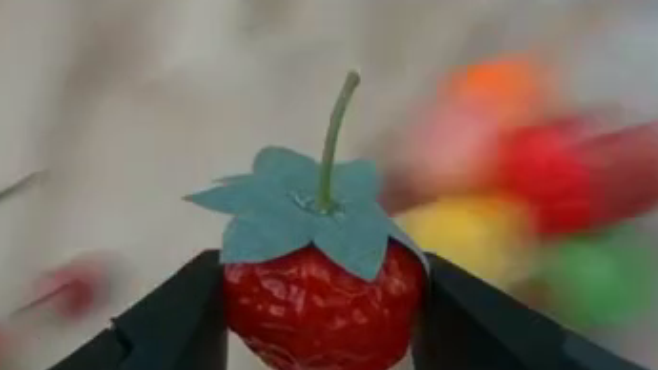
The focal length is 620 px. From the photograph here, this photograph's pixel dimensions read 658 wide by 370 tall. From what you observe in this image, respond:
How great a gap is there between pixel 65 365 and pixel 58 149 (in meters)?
0.230

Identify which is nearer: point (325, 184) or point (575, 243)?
point (325, 184)

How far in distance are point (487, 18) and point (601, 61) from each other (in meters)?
0.089

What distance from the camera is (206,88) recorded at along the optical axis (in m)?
0.315

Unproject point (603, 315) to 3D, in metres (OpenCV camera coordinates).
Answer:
(0.125, 0.060, 0.301)

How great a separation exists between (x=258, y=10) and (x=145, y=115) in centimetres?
10.0

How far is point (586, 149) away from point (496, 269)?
99 mm

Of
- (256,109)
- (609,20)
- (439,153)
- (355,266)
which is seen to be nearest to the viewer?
(355,266)

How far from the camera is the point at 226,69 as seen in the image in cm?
32.5

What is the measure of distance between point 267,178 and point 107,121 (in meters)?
0.198

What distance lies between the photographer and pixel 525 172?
1.017 feet

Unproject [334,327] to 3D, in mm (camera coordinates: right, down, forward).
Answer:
(0, 21, 94)

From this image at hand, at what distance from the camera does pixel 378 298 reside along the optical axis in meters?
0.096

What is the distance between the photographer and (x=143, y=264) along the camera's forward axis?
26.2 cm

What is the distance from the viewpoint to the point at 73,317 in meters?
0.242

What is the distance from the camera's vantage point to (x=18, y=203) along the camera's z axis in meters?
0.253

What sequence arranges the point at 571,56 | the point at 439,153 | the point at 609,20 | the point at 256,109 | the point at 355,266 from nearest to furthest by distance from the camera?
the point at 355,266
the point at 256,109
the point at 439,153
the point at 571,56
the point at 609,20

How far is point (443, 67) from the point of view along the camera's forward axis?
385 mm

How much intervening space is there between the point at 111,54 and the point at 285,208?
234mm

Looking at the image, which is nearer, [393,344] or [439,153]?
[393,344]

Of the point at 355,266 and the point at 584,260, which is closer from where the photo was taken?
the point at 355,266

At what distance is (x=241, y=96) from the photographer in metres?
0.321

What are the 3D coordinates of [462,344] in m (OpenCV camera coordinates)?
(0.017, 0.021, 0.083)
